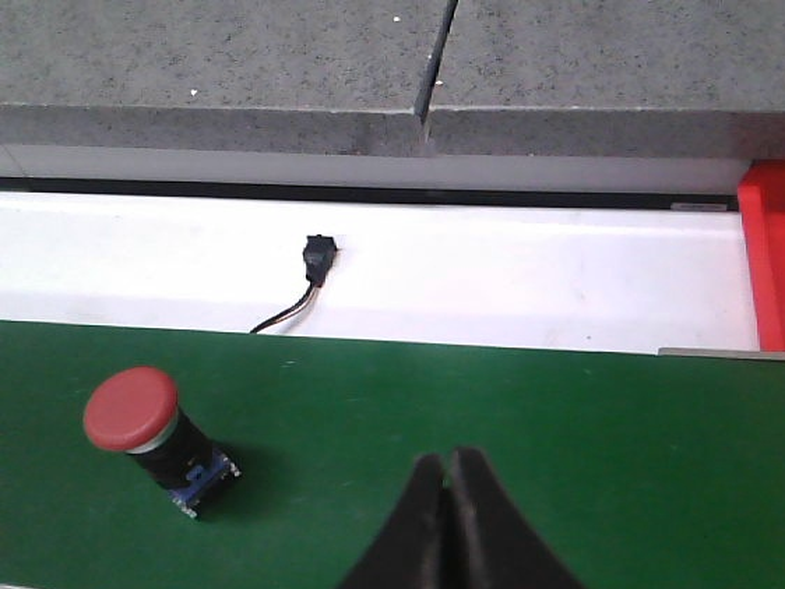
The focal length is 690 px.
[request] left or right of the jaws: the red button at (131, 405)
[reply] left
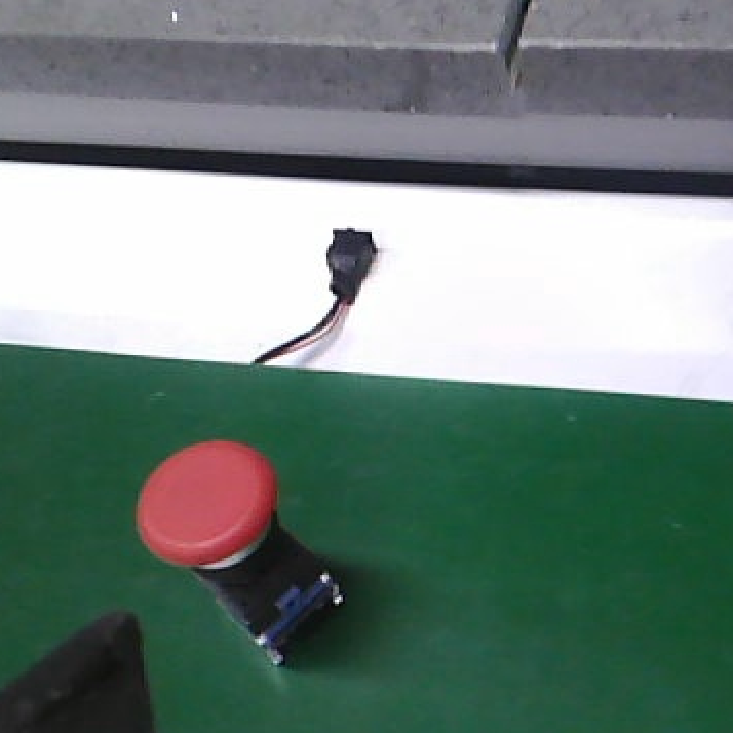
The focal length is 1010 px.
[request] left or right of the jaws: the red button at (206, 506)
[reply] left
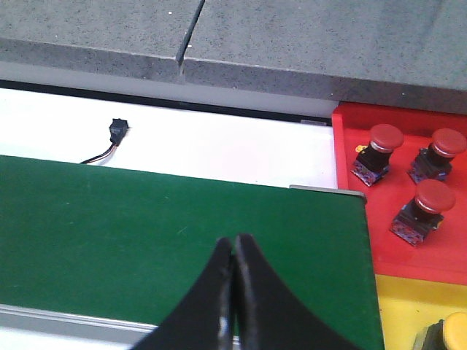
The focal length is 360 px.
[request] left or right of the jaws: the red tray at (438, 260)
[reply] right
